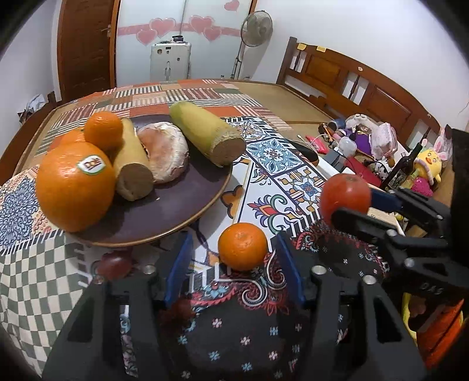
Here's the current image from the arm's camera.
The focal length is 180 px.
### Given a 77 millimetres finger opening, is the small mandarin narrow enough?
yep

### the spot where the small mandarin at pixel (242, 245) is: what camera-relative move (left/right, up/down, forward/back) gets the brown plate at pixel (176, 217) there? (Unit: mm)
right: 47, then down: 15, then back: 15

